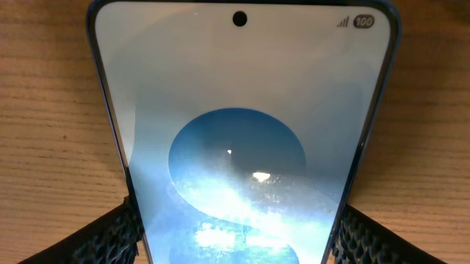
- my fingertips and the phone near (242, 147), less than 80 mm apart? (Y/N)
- Y.
